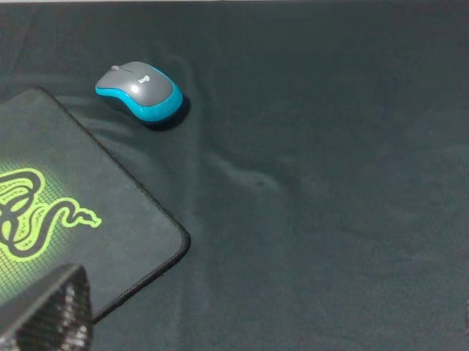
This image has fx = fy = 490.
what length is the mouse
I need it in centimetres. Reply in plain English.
Looks like 8.0 centimeters.
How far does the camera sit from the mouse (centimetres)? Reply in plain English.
Approximately 46.3 centimeters.
